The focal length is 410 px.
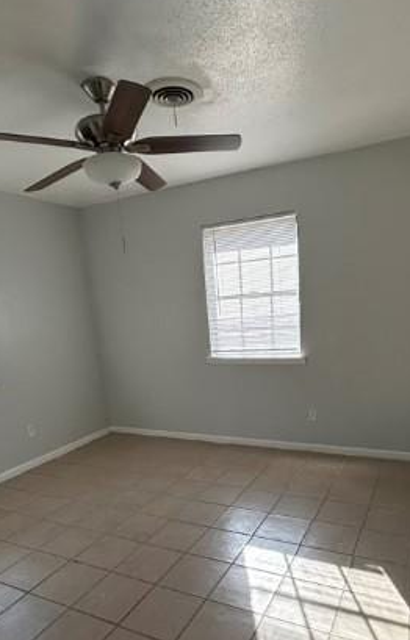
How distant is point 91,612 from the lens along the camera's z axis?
1721 millimetres

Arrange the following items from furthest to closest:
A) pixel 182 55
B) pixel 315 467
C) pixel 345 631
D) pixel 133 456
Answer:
pixel 133 456, pixel 315 467, pixel 182 55, pixel 345 631

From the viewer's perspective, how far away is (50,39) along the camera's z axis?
2.01 m

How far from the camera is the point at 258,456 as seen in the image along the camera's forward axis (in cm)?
361

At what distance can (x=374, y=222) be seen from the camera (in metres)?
3.35

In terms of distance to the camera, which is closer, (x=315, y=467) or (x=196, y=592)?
(x=196, y=592)

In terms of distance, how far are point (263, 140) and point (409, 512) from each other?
2.69 metres

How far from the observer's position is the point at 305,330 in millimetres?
3599

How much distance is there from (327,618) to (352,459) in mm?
1938

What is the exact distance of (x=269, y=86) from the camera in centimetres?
247

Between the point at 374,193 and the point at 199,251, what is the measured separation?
1525mm

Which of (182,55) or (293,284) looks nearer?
(182,55)

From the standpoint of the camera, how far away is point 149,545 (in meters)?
2.29

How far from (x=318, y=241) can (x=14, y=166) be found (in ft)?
7.62

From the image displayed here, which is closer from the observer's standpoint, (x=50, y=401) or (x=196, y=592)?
(x=196, y=592)

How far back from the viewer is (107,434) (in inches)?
182

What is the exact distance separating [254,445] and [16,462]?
2.24 m

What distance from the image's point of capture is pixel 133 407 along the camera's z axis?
456 cm

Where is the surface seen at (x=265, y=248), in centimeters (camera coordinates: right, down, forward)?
(52, -55, 378)

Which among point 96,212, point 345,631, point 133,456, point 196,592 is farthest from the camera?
point 96,212

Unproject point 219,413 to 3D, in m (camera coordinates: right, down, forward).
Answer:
(0.15, 0.97, 4.04)

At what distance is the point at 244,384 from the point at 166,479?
1179 mm

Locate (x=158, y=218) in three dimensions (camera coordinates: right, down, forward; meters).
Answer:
(-0.42, -0.85, 4.25)
